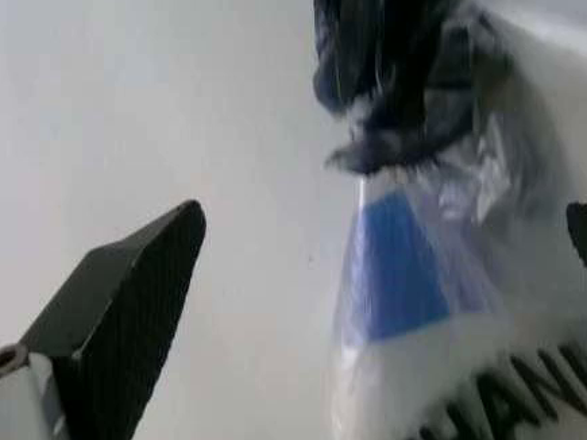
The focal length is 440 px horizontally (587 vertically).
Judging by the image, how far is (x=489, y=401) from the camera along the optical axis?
0.203m

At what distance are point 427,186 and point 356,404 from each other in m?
0.108

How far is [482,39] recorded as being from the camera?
6.24 inches

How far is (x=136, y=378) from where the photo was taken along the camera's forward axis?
0.092 metres

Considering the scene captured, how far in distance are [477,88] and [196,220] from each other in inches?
4.36

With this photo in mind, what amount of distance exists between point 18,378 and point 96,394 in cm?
1.2

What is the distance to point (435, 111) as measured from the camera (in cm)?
16.5

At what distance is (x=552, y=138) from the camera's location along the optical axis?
0.510ft

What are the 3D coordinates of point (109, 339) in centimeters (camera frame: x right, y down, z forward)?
(-3.3, 1.6, 8.3)

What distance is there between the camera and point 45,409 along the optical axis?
0.070 meters

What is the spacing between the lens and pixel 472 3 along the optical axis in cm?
16.2

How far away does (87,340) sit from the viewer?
76 mm

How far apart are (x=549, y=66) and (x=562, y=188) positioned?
35mm

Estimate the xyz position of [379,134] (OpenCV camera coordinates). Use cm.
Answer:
(3.4, -2.5, 17.1)

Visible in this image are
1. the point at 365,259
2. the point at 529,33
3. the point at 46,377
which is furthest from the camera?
the point at 365,259

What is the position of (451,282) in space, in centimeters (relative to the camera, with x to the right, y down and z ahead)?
(7.3, 2.2, 19.7)

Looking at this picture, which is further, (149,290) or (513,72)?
(513,72)

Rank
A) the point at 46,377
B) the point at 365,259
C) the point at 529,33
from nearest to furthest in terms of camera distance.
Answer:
the point at 46,377
the point at 529,33
the point at 365,259

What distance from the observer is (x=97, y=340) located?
0.259ft

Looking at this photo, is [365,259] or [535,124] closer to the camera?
[535,124]

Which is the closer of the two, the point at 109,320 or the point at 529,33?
the point at 109,320
